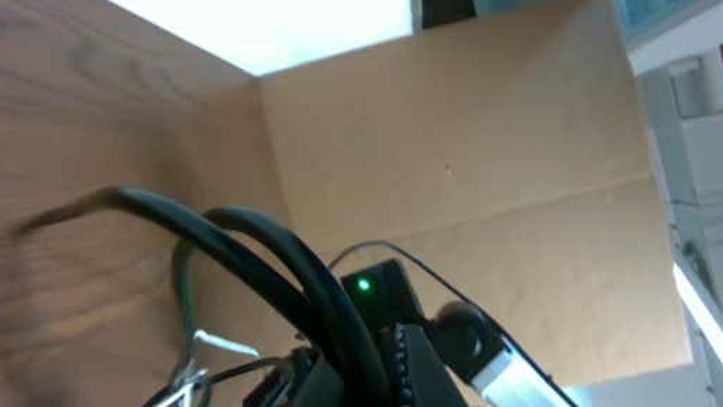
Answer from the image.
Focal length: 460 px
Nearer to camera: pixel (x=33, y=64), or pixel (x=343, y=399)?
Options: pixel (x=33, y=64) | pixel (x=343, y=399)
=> pixel (x=343, y=399)
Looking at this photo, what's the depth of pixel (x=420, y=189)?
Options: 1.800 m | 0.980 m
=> 0.980 m
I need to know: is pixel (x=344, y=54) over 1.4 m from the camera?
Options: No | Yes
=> No
